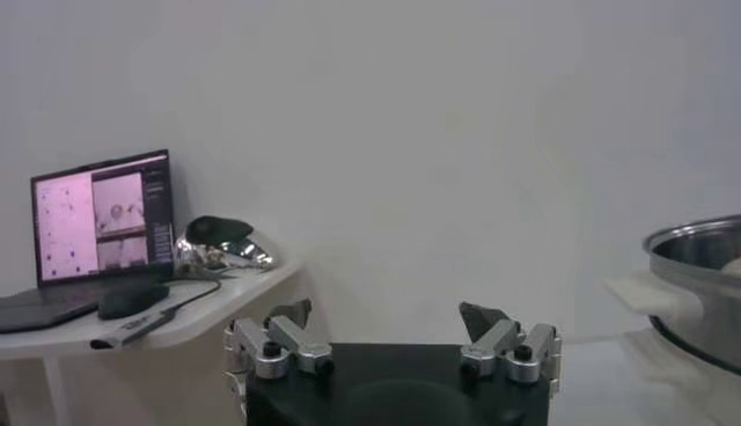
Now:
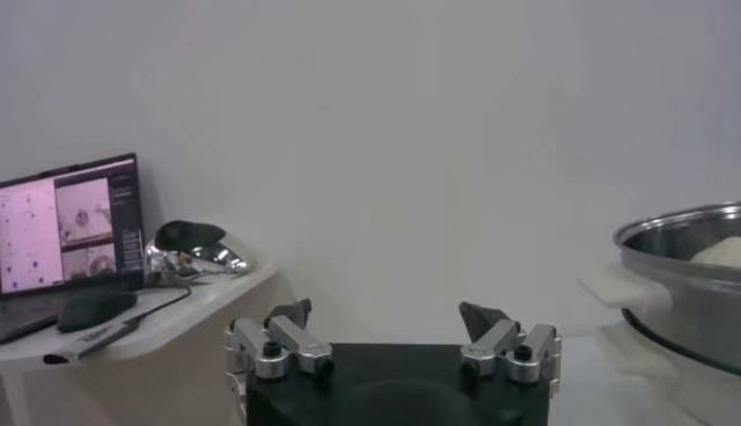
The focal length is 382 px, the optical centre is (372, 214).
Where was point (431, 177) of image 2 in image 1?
[455, 178]
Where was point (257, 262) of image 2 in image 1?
[282, 258]
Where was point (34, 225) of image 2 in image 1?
[72, 216]
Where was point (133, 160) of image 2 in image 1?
[166, 156]
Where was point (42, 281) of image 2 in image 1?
[78, 270]
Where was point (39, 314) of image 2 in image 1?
[78, 301]
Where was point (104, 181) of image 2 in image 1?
[138, 175]
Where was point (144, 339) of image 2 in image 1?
[180, 329]
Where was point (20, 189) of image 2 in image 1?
[59, 182]
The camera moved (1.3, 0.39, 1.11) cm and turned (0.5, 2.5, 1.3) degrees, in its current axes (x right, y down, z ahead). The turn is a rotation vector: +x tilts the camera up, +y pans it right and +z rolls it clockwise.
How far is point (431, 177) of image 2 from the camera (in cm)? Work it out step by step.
In image 1: (455, 178)
Lens distortion: small
With the camera's turn undone = (455, 178) rotated by (-0.5, -2.5, -1.3) degrees = (437, 180)
Parallax in x = 437 - 431 = 6 px, too small to triangulate
Estimated depth ≈ 67.6 cm
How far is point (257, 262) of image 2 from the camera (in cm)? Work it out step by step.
In image 1: (282, 258)
Lens distortion: small
With the camera's turn undone = (282, 258) rotated by (-0.5, -2.5, -1.3) degrees = (265, 264)
Parallax in x = 265 - 257 = 8 px, too small to triangulate
Estimated depth ≈ 73.7 cm
